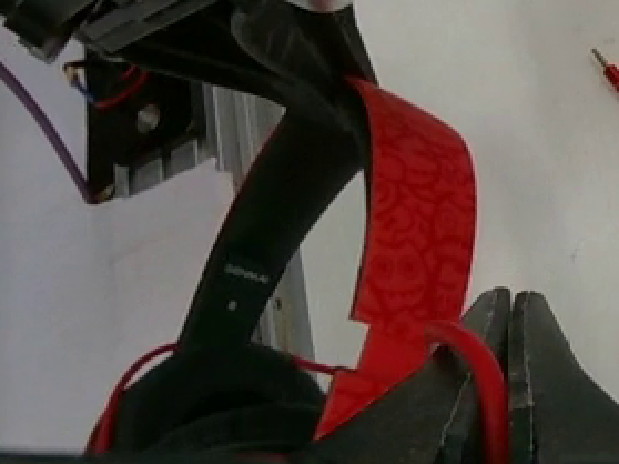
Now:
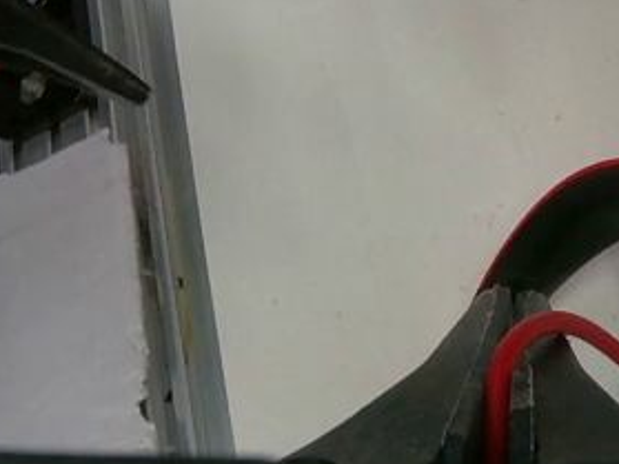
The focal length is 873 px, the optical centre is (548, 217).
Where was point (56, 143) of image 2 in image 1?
[167, 169]
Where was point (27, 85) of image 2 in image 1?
[143, 116]
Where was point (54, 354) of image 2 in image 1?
hidden
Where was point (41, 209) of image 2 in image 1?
[151, 231]
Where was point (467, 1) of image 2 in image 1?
[554, 44]
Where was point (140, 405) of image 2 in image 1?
hidden
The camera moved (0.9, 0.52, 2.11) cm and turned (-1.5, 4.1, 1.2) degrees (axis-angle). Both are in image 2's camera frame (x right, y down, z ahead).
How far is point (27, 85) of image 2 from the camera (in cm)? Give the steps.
Same point in image 1: (143, 116)
Lens distortion: too large to triangulate
Depth ~ 51.8 cm
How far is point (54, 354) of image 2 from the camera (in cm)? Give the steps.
Same point in image 1: hidden, so can't triangulate
Depth ~ 47.0 cm
